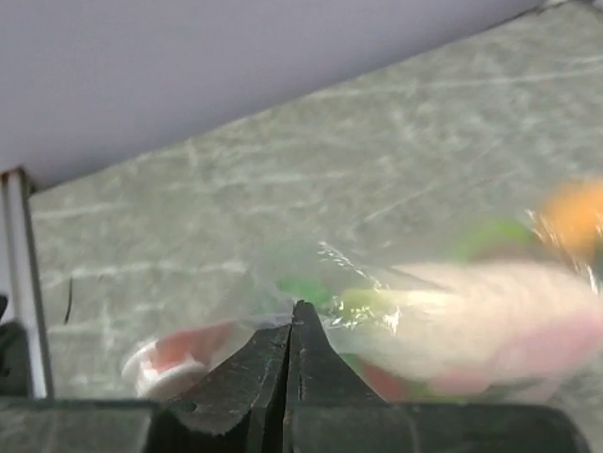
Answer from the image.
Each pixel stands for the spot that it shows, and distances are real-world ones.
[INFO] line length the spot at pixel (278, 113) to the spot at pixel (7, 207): 12 inches.
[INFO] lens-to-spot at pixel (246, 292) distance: 18 inches.
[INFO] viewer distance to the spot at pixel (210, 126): 24 inches.
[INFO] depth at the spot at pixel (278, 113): 23 inches.
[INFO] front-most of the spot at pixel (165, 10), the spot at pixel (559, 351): The spot at pixel (559, 351).
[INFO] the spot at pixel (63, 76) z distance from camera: 20 inches.
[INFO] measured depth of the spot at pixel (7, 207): 21 inches.
